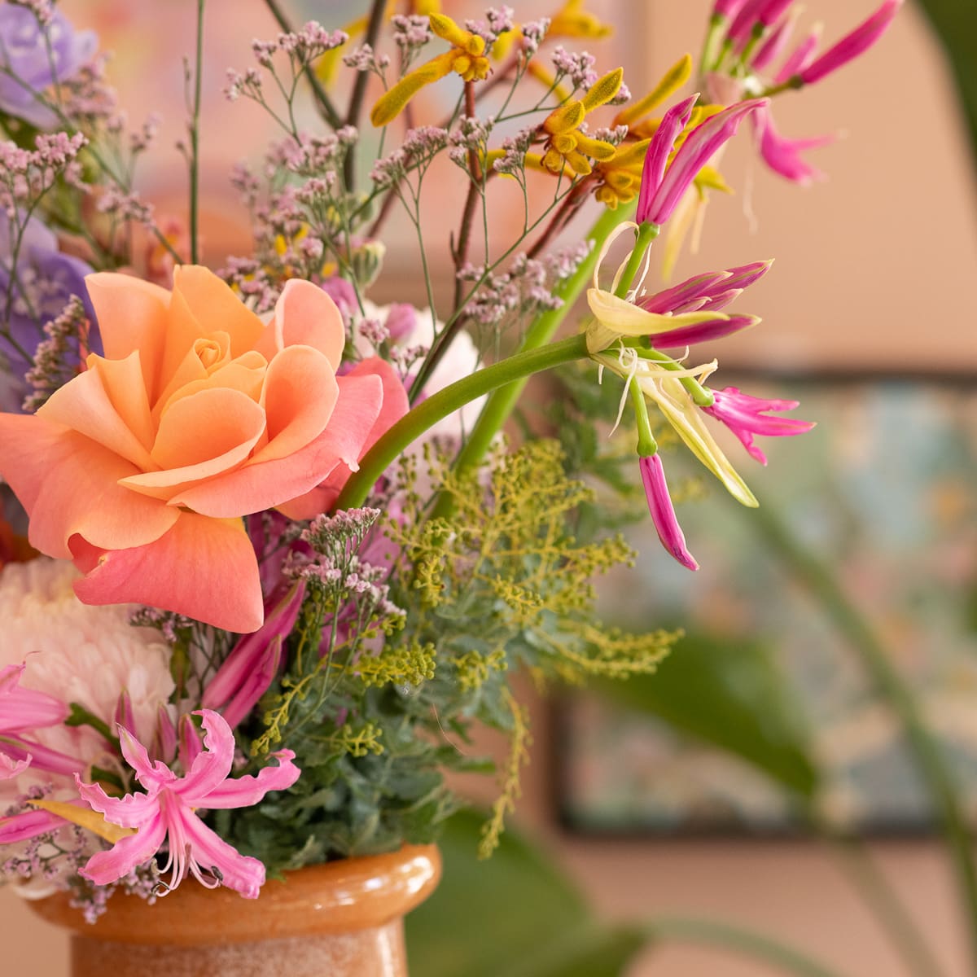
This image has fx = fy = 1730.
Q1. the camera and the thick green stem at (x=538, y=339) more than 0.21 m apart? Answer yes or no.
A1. Yes

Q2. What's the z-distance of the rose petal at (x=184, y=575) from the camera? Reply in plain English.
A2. Roughly 0.441 m.

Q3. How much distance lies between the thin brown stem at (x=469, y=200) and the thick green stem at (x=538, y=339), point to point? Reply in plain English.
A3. Straight line: 0.052 m.

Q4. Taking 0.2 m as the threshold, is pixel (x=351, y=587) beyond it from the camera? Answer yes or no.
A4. Yes

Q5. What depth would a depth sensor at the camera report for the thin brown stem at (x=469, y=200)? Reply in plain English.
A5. Approximately 0.488 m.

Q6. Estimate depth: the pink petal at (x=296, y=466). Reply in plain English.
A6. 0.437 m, roughly.

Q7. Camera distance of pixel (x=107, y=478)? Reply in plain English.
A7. 0.453 m from the camera.

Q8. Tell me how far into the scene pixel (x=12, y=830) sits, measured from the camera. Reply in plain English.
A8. Around 0.468 m.

